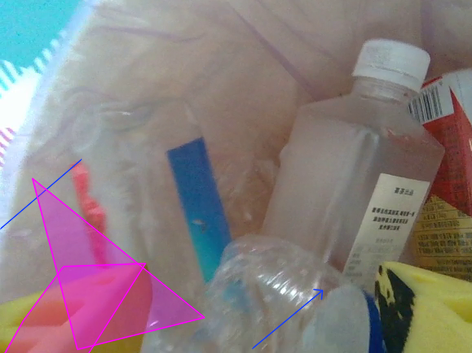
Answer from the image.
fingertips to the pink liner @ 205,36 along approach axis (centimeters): 10.0
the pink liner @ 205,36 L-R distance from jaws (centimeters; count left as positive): 2.8
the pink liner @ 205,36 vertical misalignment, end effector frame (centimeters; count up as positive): 5.7
